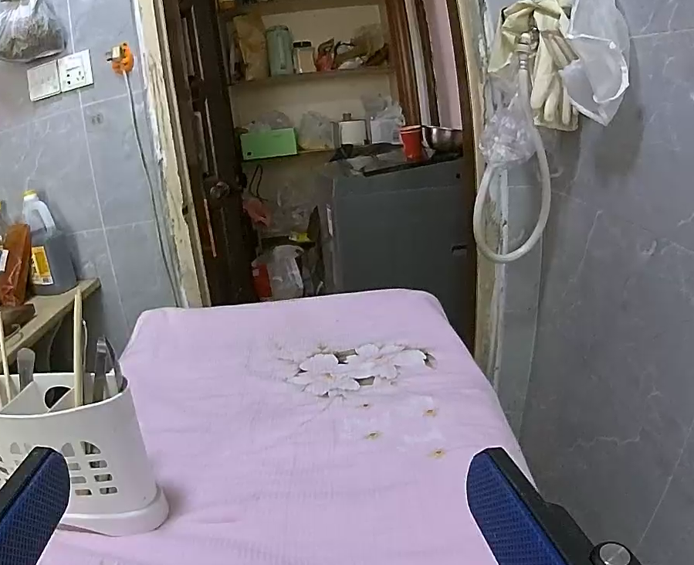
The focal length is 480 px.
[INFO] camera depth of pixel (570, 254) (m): 0.92
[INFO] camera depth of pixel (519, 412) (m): 1.22
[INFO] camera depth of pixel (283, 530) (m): 0.34
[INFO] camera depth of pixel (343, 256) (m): 1.44
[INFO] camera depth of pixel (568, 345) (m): 0.95
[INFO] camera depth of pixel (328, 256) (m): 1.72
